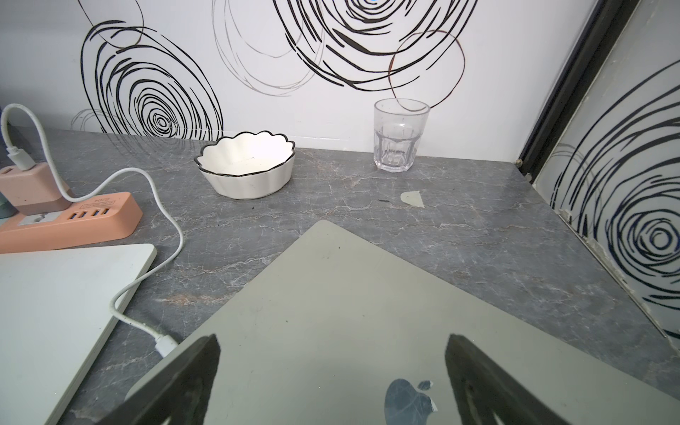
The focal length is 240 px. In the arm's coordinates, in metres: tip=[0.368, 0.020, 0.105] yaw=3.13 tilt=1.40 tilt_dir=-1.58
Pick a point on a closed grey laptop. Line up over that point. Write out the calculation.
Closed grey laptop: pixel (331, 313)
Going straight down, the gripper lands at: (337, 419)
Offset right in the image ~ -0.005 m
Offset up in the image ~ 0.065 m
Image right, in the arm's axes = (cos(yaw), sin(yaw)) = (cos(3.13), sin(3.13)) = (-1.000, 0.012)
Image up, in the arm's axes = (-sin(yaw), cos(yaw)) = (-0.012, -1.000)
Move = offset right * image right + offset up * image up = -0.005 * (-1.000, 0.012) + 0.065 * (-0.012, -1.000) = (0.004, -0.065) m
Goal = tip + move = (0.368, 0.020) + (0.004, -0.065) = (0.372, -0.045) m
Length of the move = sqrt(0.004**2 + (-0.065)**2) = 0.065 m
Lined up to begin with (within 0.02 m)? 0.065 >= 0.02, so no
